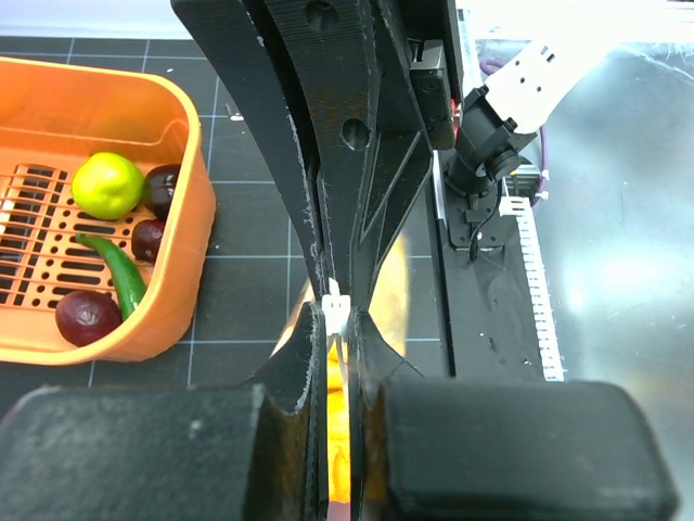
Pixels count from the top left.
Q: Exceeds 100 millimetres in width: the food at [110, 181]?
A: No
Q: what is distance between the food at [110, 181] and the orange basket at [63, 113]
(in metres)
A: 0.094 metres
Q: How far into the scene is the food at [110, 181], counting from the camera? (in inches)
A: 17.7 inches
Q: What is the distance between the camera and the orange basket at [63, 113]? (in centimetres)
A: 45.6 centimetres
